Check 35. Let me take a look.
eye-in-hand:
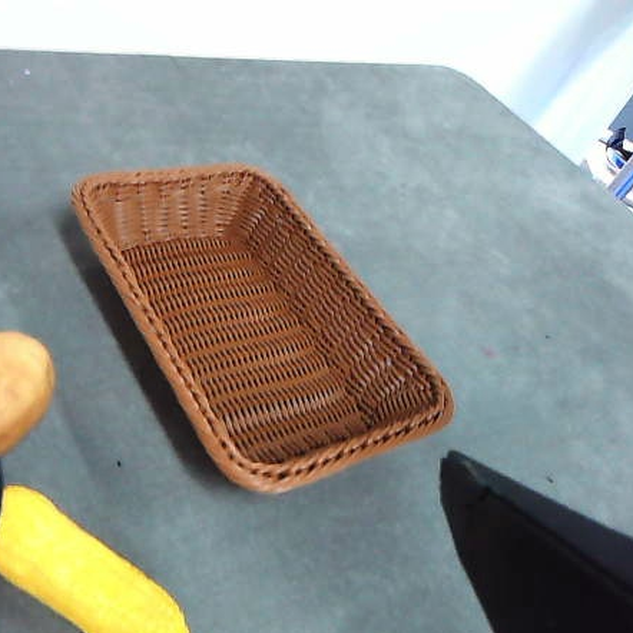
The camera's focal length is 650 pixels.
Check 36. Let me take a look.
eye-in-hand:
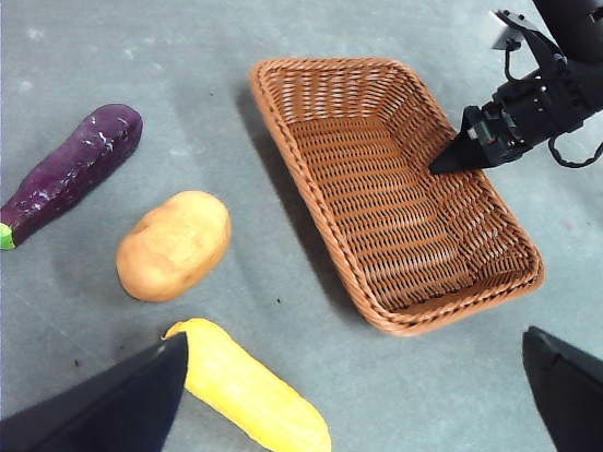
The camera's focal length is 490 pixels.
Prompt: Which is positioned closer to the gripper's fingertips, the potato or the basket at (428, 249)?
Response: The potato

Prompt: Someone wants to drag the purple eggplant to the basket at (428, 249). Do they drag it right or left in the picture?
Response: Right

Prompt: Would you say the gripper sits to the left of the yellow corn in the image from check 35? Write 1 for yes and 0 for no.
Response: 0

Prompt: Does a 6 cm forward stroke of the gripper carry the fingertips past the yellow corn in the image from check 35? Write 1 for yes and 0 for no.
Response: 0

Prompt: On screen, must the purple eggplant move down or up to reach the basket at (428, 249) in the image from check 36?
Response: Down

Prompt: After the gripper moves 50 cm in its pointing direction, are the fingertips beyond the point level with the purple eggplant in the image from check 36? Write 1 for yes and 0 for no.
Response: 1

